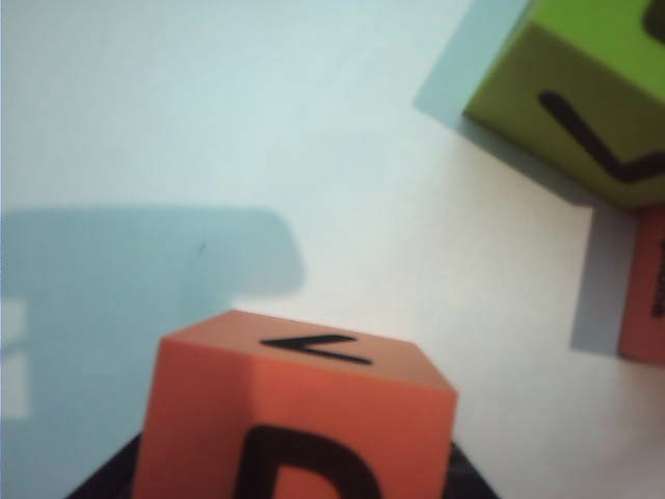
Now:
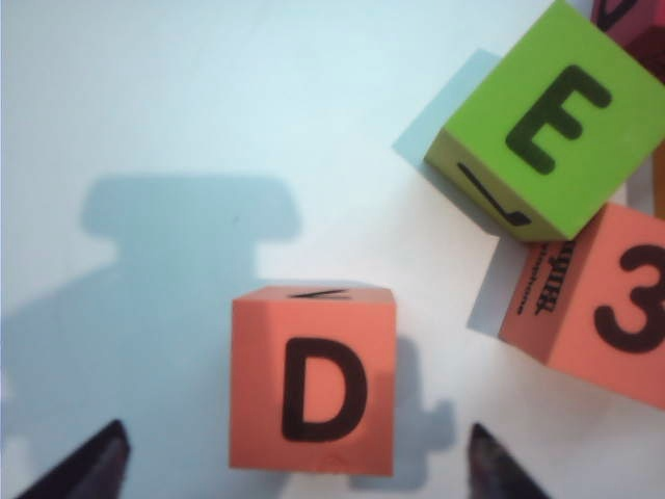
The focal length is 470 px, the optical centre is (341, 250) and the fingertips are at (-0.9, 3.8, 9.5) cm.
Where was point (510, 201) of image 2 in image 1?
[647, 133]
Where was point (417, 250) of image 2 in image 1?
[476, 247]
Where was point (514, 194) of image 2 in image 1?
[662, 115]
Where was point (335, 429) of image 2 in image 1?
out of view
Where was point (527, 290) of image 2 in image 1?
[661, 278]
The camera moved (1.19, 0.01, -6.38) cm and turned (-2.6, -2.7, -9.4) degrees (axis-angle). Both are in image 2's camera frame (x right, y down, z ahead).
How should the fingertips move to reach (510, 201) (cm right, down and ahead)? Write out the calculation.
Same point in image 1: (647, 133)
Lens distortion: small
Corrected for the turn = (647, 133) rotated by (2.6, 2.7, 9.4) degrees = (701, 162)
Parallax in x = 701 − 510 = 191 px
Pixels from centre = 701 − 341 = 360 px
Depth = (focal length × move right − pixels from centre × move ahead) ÷ parallax = (470 × 1.19 − 360 × (-6.38)) ÷ 191 = (559.3 − (-2296.8)) ÷ 191 = 2856.1 ÷ 191 = 15.0 cm
Right of the camera = (x − centre x) × depth ÷ focal length = (510 − 341) × 15.0 ÷ 470 = 5.4 cm
Down from the camera = (y − centre y) × depth ÷ focal length = (201 − 250) × 15.0 ÷ 470 = -1.6 cm
Offset = (right, down, depth) − fingertips = (5.4, -1.6, 15.0) − (-0.9, 3.8, 9.5) = (6.3, -5.4, 5.5) cm
Between the fingers? no
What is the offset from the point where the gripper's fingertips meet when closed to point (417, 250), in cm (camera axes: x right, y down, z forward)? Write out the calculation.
Same point in image 1: (476, 247)
Lens distortion: small
Corrected for the turn = (476, 247) rotated by (2.6, 2.7, 9.4) degrees = (501, 250)
Parallax in x = 501 − 417 = 84 px
Pixels from centre = 501 − 341 = 160 px
Depth = (focal length × move right − pixels from centre × move ahead) ÷ parallax = (470 × 1.19 − 160 × (-6.38)) ÷ 84 = (559.3 − (-1020.8)) ÷ 84 = 1580.1 ÷ 84 = 18.8 cm
Right of the camera = (x − centre x) × depth ÷ focal length = (417 − 341) × 18.8 ÷ 470 = 3.0 cm
Down from the camera = (y − centre y) × depth ÷ focal length = (250 − 250) × 18.8 ÷ 470 = 0.0 cm
Offset = (right, down, depth) − fingertips = (3.0, 0.0, 18.8) − (-0.9, 3.8, 9.5) = (3.9, -3.8, 9.3) cm
Between the fingers? no
